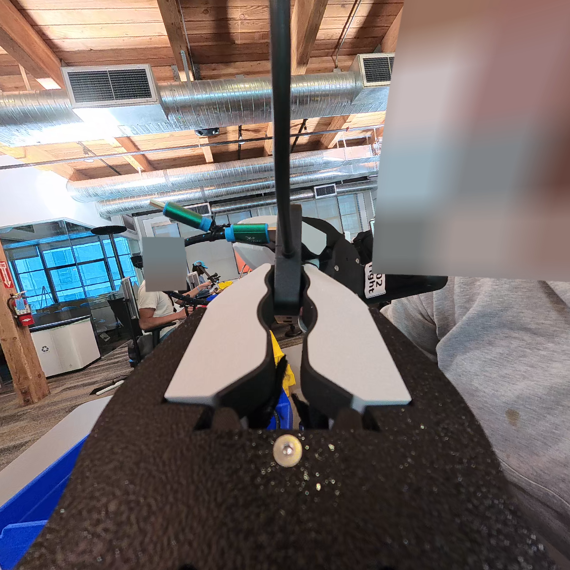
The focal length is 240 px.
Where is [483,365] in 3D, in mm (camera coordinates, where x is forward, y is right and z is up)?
(257, 213, -87)

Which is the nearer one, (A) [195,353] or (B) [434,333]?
(A) [195,353]

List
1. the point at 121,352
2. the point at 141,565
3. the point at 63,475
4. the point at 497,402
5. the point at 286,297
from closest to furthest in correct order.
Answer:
the point at 141,565, the point at 286,297, the point at 497,402, the point at 63,475, the point at 121,352

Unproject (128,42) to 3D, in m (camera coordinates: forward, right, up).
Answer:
(2.364, -1.548, 2.402)

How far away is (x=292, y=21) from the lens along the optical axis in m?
2.48

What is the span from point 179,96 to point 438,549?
9.830ft

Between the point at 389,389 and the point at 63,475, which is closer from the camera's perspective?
the point at 389,389

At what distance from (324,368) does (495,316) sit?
280mm

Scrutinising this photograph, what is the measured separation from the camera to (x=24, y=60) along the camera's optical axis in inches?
79.67

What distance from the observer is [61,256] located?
4946 mm

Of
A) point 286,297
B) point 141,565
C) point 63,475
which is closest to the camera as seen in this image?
point 141,565

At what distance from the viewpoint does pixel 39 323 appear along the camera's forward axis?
392.2 cm

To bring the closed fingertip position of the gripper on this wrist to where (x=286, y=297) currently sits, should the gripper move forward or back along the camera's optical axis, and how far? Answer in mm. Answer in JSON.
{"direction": "back", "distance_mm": 32}

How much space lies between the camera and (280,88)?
0.238 ft

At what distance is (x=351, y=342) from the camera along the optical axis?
8.0cm

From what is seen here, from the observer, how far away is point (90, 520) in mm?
41

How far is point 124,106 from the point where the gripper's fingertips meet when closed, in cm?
278.3

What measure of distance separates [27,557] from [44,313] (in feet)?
19.02

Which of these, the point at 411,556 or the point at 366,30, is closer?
the point at 411,556

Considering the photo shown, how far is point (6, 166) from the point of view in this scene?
124.13 inches

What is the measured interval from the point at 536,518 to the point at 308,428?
9.95 inches

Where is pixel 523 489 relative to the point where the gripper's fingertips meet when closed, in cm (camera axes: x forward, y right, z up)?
(9.1, 23.3, -21.0)

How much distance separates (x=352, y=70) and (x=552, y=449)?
3.38m

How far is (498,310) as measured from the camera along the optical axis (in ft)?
0.83

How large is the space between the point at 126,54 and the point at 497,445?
152.25 inches

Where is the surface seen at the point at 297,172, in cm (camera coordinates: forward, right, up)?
(496.9, 25.6, 233.5)

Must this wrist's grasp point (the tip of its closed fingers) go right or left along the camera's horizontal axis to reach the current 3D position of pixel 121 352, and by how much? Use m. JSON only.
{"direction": "left", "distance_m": 2.882}
